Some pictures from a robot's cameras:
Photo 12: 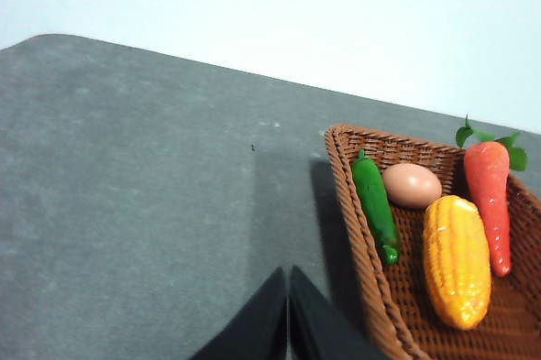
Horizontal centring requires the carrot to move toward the left.
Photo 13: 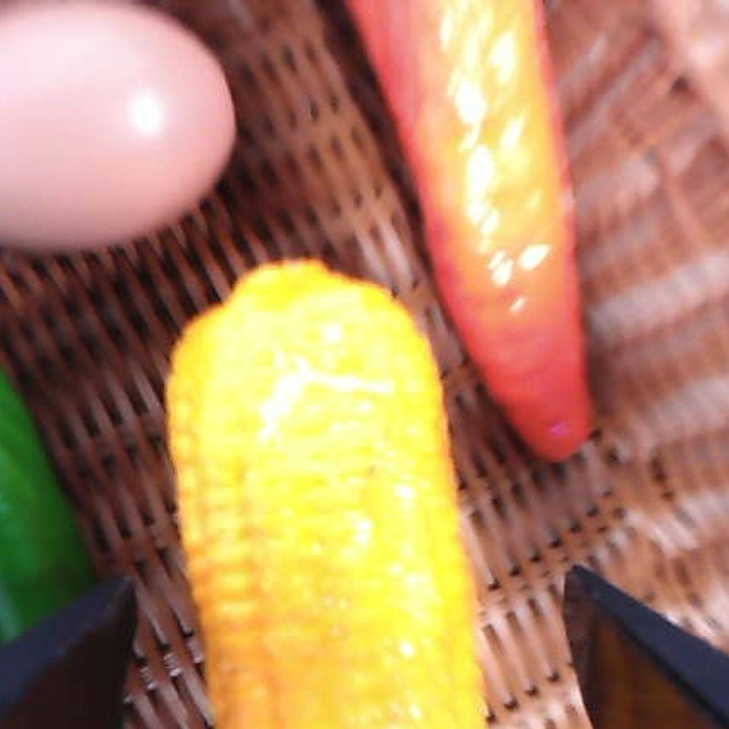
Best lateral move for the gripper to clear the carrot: left.
